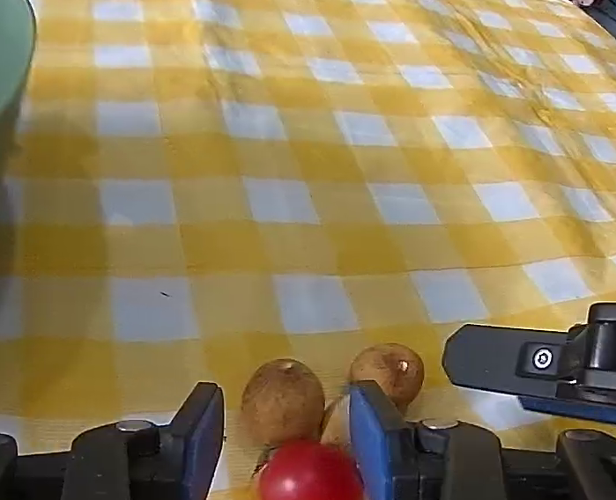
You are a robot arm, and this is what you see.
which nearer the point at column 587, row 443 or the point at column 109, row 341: the point at column 587, row 443
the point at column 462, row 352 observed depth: 188 millimeters
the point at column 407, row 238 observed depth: 297 millimeters
